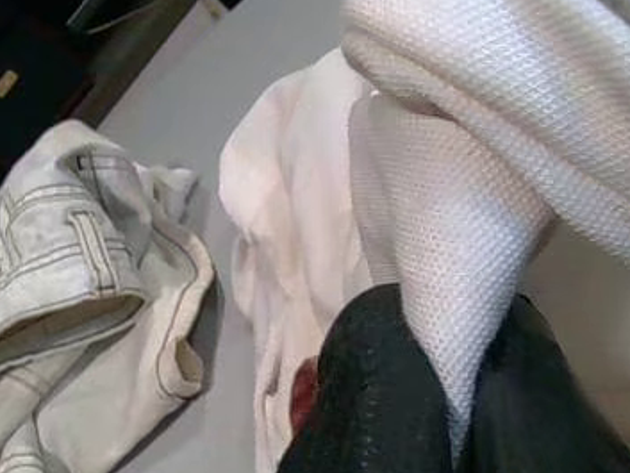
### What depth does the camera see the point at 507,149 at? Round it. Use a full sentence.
The range from the camera to the point at 507,149 is 7 centimeters.

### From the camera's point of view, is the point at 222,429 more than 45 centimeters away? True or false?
False.

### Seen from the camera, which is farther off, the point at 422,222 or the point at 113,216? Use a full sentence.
Comparing the point at 113,216 and the point at 422,222, the more distant object is the point at 113,216.

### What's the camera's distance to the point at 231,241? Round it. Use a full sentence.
The camera sees the point at 231,241 at a depth of 45 centimeters.

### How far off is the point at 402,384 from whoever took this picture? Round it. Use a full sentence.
The depth at the point at 402,384 is 6 centimeters.

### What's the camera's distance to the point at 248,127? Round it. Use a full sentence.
From the lens, the point at 248,127 is about 38 centimeters away.

